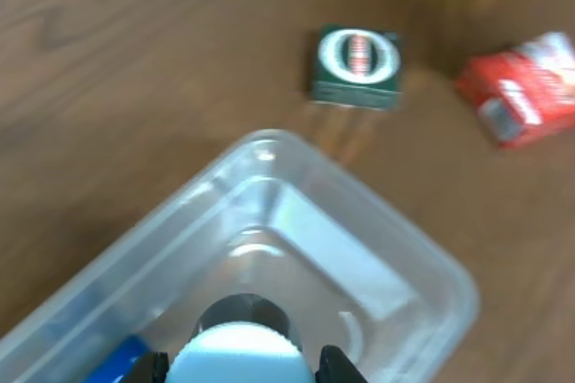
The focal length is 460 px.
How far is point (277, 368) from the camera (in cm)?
8.4
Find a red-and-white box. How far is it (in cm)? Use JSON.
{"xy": [533, 90], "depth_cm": 33.0}
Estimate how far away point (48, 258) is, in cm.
30.5
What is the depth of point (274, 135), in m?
0.230
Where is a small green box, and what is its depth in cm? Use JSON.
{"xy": [357, 58], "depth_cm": 35.1}
